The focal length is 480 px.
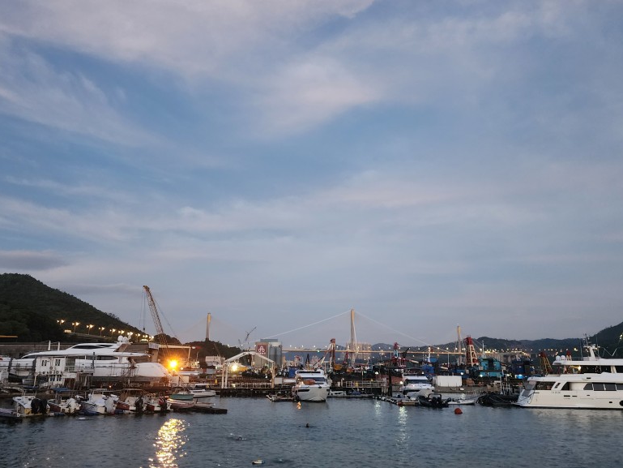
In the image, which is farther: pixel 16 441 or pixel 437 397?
pixel 437 397

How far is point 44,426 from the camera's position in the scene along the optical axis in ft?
156

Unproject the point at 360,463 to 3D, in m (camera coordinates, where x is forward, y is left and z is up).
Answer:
(34.62, -3.54, -16.59)

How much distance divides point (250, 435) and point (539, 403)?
4512 cm

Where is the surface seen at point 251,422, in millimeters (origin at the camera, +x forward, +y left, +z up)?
(56377, 7002, -22020)

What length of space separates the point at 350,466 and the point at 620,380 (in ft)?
163

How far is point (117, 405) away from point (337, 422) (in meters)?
27.0

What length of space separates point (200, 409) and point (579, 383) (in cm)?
5173

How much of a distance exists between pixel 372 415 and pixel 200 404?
23529 millimetres

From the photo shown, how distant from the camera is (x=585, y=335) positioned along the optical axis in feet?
234

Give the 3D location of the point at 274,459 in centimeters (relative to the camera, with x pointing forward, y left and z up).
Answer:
(3521, 271, -1650)

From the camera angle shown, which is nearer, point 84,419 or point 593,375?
point 84,419

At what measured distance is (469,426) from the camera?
55346 mm

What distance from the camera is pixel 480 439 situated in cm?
4592

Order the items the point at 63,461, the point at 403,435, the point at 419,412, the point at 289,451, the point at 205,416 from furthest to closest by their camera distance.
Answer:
1. the point at 419,412
2. the point at 205,416
3. the point at 403,435
4. the point at 289,451
5. the point at 63,461

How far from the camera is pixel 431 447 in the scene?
4171 cm

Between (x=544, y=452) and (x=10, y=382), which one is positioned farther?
(x=10, y=382)

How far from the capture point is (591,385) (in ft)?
214

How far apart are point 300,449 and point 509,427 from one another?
27.2m

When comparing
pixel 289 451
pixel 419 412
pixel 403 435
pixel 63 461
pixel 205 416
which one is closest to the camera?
pixel 63 461

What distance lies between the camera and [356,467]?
3329 cm

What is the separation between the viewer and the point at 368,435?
47671 mm

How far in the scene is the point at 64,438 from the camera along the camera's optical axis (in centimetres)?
4101
